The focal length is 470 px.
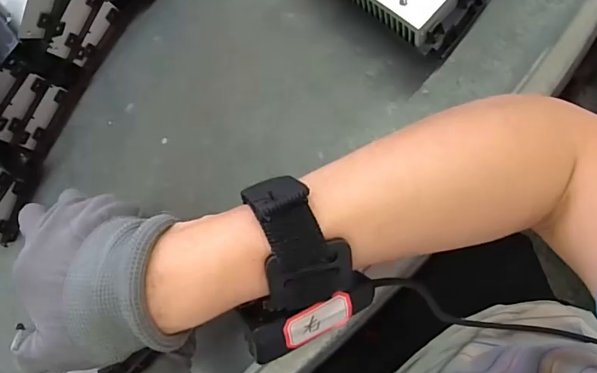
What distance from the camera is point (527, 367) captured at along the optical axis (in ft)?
0.889

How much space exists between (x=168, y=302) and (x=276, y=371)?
0.171 metres

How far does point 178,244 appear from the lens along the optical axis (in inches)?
7.37

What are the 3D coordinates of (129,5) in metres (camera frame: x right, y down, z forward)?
(-0.146, -0.163, 0.374)

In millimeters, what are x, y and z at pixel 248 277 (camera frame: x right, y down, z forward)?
(-19, 36, 181)

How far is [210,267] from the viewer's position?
178 mm

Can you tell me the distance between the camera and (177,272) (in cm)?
17.8

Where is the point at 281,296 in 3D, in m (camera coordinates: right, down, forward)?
(-0.006, 0.045, 0.188)

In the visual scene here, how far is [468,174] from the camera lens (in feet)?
0.621

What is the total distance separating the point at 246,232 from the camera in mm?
185

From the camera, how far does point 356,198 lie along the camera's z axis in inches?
7.46

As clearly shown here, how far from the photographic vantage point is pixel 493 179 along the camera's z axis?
0.190 meters

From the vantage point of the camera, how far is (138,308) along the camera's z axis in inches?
6.97
